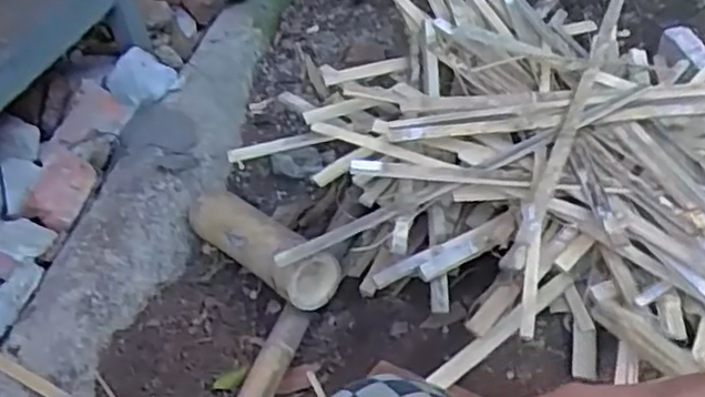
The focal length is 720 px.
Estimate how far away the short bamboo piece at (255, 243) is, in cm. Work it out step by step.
Endpoints: (198, 197), (332, 297)
Actual size ~ 23.8 cm
Size in pixels = sqrt((332 - 198)**2 + (297 - 197)**2) = 167 px
Depth = focal length * actual size / size in pixels = 720 * 23.8 / 167 = 102.6 cm
